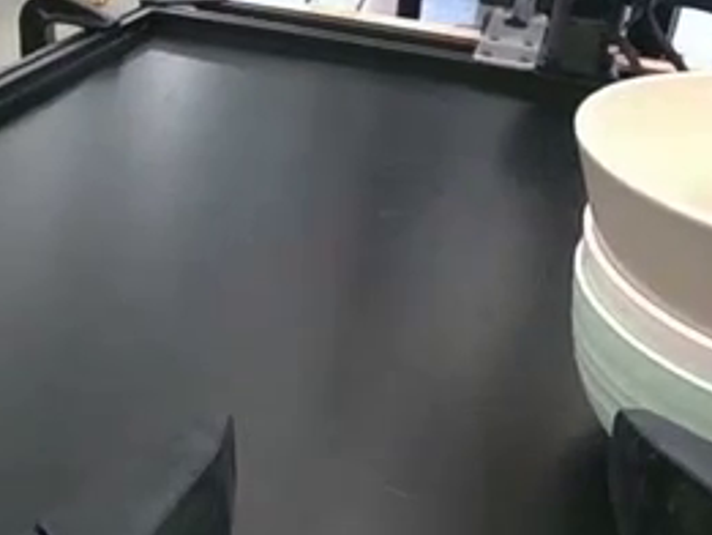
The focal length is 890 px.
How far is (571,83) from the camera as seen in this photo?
2.282 feet

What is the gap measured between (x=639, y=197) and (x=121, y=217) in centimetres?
30.8

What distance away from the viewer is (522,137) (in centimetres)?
62.7

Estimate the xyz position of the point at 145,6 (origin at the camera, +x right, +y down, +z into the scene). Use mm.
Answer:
(-180, -222, 763)

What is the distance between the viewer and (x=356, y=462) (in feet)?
1.069

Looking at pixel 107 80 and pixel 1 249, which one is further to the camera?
pixel 107 80

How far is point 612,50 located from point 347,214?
31.9 centimetres

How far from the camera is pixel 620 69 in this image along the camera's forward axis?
707mm

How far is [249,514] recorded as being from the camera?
0.978 ft

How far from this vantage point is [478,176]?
0.563 metres

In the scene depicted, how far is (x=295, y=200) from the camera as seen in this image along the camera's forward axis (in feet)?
1.669

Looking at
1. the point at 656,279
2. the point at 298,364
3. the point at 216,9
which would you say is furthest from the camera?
the point at 216,9

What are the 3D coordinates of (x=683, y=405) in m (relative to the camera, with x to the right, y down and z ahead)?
(0.095, 0.040, 0.257)

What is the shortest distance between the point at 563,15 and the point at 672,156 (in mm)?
386

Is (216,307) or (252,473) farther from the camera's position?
(216,307)

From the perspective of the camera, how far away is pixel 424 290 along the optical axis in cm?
43.6

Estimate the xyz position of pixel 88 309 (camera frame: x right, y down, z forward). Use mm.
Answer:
(-120, 19, 396)

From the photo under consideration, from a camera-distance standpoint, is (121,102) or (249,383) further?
(121,102)

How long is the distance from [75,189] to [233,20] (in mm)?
323

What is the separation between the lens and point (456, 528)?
302mm

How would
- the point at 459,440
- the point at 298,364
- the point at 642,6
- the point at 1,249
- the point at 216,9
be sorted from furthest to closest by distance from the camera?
the point at 216,9 → the point at 642,6 → the point at 1,249 → the point at 298,364 → the point at 459,440

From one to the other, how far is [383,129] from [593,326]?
0.352 meters

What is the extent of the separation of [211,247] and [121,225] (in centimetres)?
5.2
